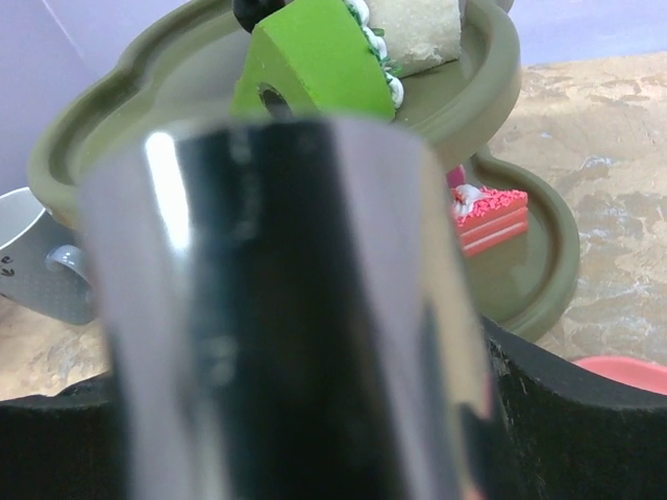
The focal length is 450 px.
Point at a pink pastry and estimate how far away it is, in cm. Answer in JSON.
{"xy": [492, 214], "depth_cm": 25.5}
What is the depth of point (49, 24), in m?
0.555
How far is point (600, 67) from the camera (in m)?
0.374
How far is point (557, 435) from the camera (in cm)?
6.8
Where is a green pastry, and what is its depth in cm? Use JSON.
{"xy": [319, 63], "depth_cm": 13.3}
